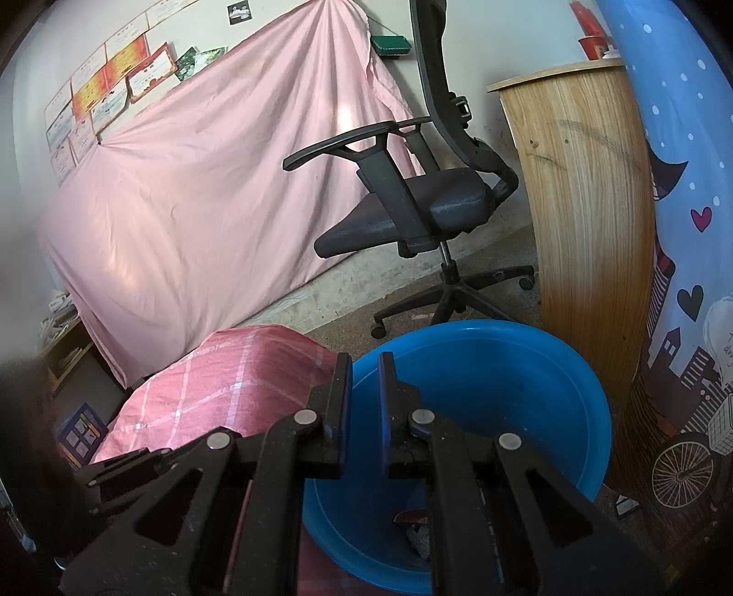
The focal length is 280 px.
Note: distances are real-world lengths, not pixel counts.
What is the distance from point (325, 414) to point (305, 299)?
1209 millimetres

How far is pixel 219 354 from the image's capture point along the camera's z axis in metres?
0.330

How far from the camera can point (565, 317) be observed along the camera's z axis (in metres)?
0.559

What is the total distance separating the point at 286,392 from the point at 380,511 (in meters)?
0.181

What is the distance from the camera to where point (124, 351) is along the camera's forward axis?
103.0 cm

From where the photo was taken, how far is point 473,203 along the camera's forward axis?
0.507m

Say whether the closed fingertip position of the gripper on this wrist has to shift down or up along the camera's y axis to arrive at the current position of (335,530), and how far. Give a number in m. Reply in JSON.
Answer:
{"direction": "down", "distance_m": 0.136}

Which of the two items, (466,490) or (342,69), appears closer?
(466,490)

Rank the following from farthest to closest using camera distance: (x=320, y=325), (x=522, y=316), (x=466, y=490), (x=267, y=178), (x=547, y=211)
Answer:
(x=320, y=325) → (x=267, y=178) → (x=522, y=316) → (x=547, y=211) → (x=466, y=490)

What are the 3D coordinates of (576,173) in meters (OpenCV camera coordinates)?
(0.375, -0.209, 0.353)

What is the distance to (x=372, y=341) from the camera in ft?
3.550

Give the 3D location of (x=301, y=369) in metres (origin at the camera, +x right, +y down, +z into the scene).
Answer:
(-0.077, 0.097, 0.342)

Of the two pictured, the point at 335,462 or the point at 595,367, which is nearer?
the point at 335,462

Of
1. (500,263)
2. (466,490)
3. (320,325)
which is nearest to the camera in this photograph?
(466,490)

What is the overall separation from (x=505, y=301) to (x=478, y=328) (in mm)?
764

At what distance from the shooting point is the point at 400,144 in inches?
40.11

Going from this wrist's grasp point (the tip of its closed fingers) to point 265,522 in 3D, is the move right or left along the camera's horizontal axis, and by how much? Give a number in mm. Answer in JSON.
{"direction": "left", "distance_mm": 21}

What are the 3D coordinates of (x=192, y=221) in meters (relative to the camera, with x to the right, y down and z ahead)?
(-0.710, -0.300, 0.995)

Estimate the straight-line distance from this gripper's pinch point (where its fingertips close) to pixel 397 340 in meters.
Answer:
0.183

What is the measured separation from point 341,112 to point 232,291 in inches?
34.57

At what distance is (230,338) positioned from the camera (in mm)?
358

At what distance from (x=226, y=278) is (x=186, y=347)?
441mm

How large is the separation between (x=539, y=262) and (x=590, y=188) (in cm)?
27.2

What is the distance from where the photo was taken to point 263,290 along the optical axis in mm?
1169

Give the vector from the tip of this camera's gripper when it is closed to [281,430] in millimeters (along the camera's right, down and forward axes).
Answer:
(-24, 3, -58)

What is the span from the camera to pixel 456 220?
51.9 centimetres

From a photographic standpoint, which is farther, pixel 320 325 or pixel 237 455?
pixel 320 325
